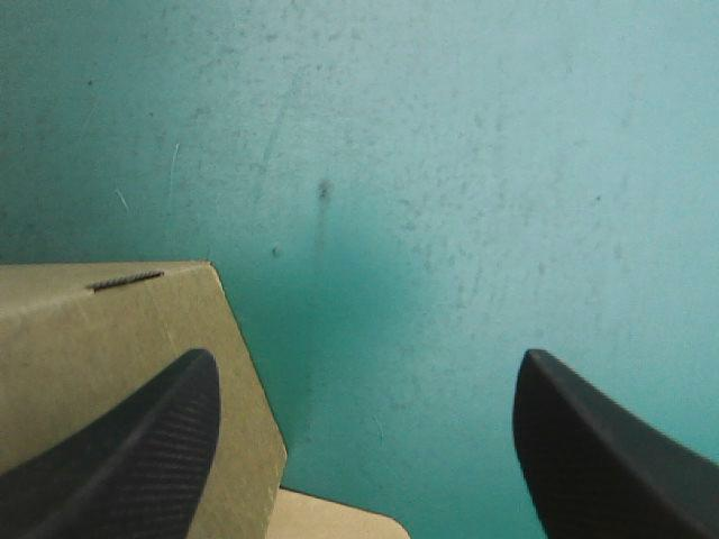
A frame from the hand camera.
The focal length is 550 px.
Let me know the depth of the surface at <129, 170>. 0.264 m
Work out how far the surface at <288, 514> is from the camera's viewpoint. 0.271 m
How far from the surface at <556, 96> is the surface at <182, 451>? 0.237 m
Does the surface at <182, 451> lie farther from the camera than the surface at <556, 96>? No
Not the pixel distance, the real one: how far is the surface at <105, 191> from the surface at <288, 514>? 0.178 m
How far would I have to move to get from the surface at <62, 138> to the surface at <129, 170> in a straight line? 0.034 m
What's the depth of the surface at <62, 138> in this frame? 0.262 m
